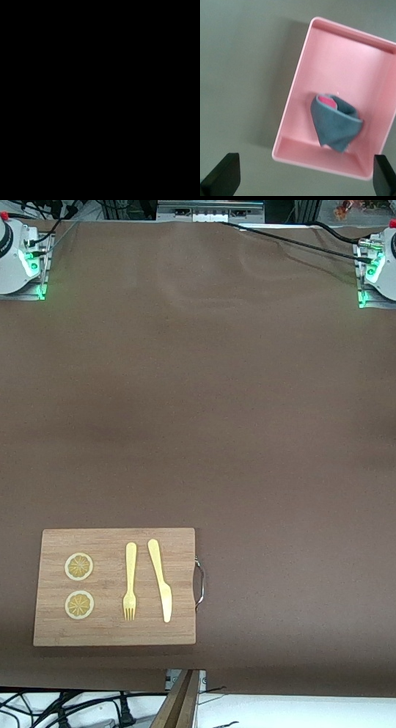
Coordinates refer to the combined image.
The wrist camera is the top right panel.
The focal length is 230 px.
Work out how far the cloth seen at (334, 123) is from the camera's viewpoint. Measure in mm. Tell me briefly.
Looks like 551 mm.
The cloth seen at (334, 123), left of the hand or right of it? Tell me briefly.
Easy: right.
